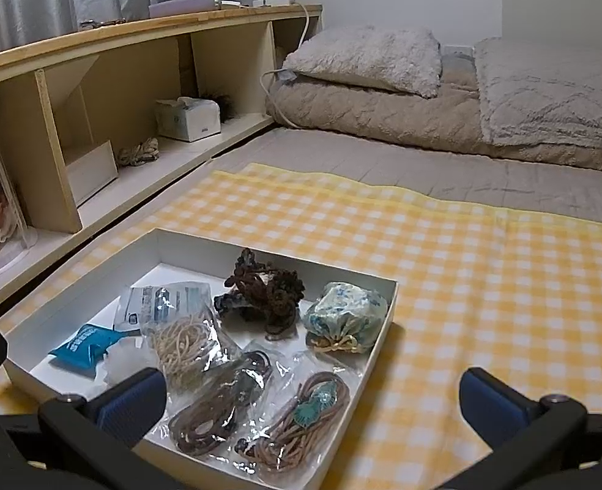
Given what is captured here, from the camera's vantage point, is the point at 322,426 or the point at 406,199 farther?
the point at 406,199

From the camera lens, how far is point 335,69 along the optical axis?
103.4 centimetres

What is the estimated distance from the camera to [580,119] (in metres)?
0.834

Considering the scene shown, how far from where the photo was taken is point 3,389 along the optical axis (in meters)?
0.368

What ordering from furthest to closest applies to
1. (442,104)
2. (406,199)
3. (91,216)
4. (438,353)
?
(442,104), (406,199), (91,216), (438,353)

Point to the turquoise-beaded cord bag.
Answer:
[301, 419]

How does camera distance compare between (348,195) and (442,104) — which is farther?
(442,104)

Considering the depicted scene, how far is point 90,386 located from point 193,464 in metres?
0.173

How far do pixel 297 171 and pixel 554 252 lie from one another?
49.0 centimetres

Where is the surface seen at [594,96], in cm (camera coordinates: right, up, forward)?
(66.5, 34.5, 84.2)

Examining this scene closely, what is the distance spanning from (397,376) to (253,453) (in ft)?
0.528

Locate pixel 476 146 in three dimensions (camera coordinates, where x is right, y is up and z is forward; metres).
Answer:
(0.381, 0.216, 0.926)

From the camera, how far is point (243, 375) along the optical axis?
38.6 cm

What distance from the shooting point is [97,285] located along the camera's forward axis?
0.480m

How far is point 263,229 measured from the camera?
66.4 cm

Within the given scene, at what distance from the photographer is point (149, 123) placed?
1.063 m

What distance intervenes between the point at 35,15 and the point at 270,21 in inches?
22.54

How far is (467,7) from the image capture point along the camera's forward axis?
113.4 cm
